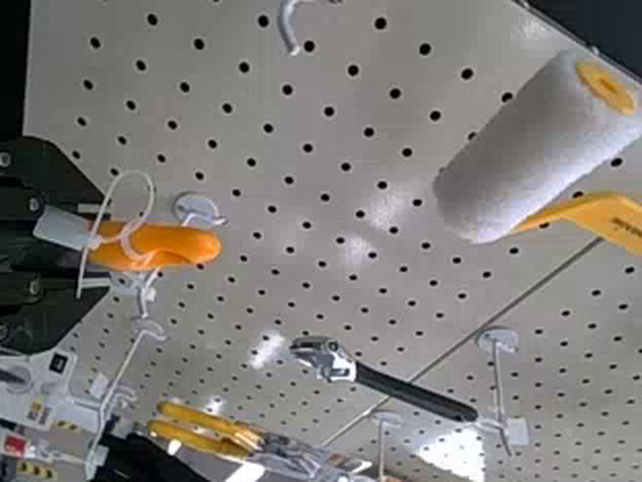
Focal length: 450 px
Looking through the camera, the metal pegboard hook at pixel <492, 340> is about 38.8 cm away.
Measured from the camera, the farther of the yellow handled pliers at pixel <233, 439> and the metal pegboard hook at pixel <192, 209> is the yellow handled pliers.
